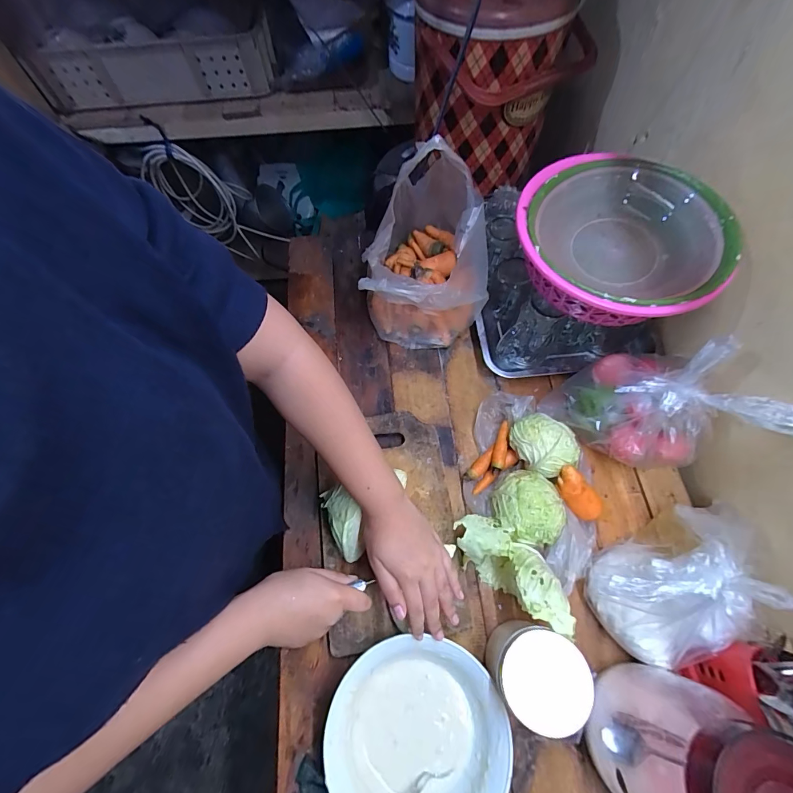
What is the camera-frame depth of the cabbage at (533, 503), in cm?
51.0
